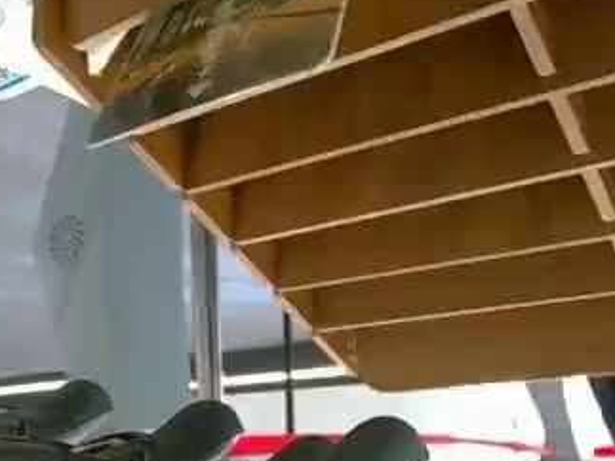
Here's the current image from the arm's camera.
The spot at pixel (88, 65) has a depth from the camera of 20.0 cm.
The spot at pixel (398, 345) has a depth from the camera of 29.8 cm.
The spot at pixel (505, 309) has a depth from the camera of 28.2 cm.
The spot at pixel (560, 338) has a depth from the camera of 27.3 cm.
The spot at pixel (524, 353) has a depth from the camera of 27.8 cm.
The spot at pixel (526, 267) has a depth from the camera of 25.6 cm.
